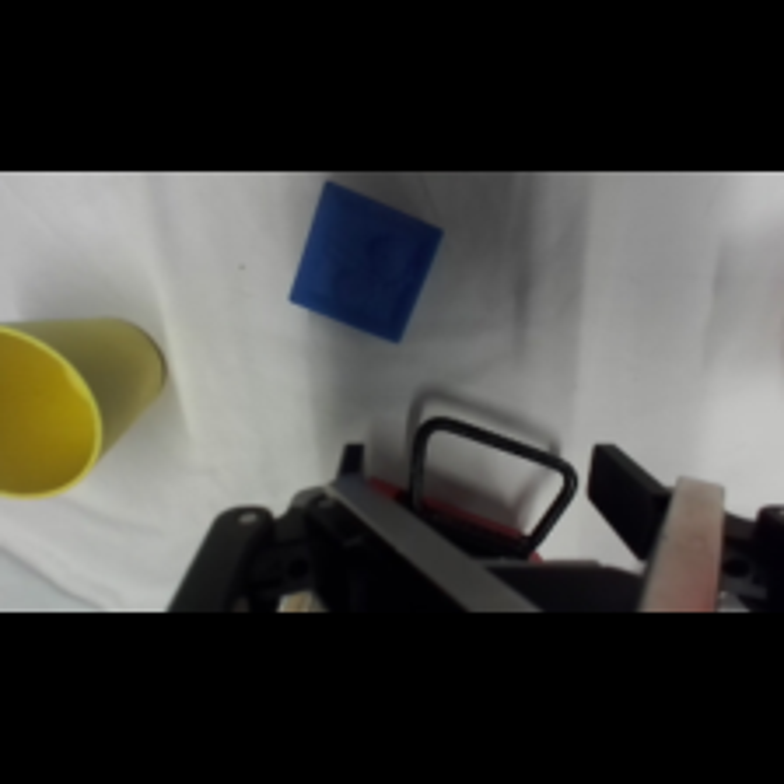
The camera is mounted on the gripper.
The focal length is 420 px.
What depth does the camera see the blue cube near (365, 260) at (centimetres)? 19.7 cm
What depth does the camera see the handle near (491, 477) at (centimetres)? 28.6 cm
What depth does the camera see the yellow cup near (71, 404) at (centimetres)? 25.2 cm
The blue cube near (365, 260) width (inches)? 2.2 in
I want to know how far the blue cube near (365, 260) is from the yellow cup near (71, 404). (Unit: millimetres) 199 mm
